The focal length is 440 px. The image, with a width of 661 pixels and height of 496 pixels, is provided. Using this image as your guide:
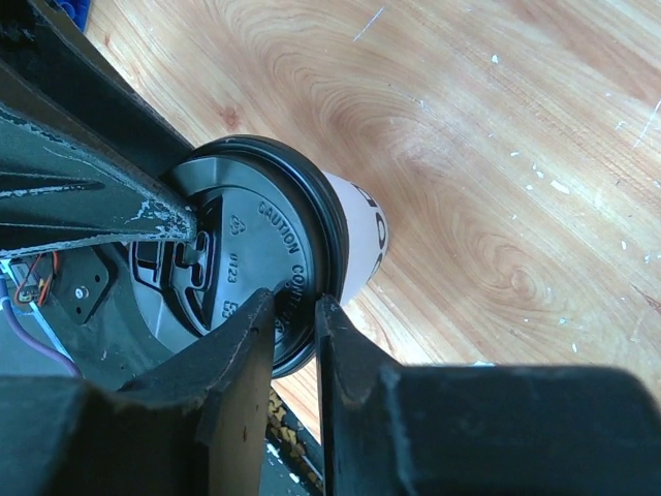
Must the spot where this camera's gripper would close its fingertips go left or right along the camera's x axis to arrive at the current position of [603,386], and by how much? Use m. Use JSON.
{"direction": "right", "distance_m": 0.033}

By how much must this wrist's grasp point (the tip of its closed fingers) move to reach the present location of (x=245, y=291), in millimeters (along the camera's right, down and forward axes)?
(-18, -2, 5)

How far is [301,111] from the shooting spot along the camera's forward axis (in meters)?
0.268

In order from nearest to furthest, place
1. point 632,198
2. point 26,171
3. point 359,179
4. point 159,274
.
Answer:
point 26,171
point 159,274
point 632,198
point 359,179

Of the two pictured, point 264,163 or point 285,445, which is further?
point 285,445

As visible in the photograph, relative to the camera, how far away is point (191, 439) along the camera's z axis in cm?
6.1

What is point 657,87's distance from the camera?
19.6 centimetres

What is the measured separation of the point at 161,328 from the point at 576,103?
209 mm

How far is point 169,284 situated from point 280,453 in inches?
7.64

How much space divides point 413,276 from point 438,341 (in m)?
0.039

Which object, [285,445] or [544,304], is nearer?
[544,304]

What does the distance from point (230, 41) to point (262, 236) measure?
0.626 ft

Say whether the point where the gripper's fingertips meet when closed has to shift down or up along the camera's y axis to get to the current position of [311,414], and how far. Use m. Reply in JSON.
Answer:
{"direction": "down", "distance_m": 0.093}

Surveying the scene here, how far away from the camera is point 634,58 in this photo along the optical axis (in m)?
0.198

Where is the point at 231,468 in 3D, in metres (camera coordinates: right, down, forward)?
(-0.020, 0.045, 0.089)

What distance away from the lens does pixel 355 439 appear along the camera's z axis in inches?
2.02

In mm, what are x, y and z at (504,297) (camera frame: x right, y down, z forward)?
(90, 25, 234)

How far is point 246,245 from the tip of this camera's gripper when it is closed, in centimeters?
2.5

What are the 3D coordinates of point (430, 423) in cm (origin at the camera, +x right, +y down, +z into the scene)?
(0.7, 1.3, 3.2)

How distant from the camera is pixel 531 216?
22.3cm

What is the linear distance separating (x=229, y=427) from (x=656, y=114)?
21.8cm

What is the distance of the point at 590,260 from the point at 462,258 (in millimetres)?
59

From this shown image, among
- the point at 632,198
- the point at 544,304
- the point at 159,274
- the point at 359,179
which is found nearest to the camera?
the point at 159,274

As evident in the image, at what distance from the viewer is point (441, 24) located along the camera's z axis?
22.9cm

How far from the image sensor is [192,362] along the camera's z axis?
0.275 ft

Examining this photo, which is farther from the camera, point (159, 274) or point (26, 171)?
point (159, 274)

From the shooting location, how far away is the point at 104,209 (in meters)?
0.145
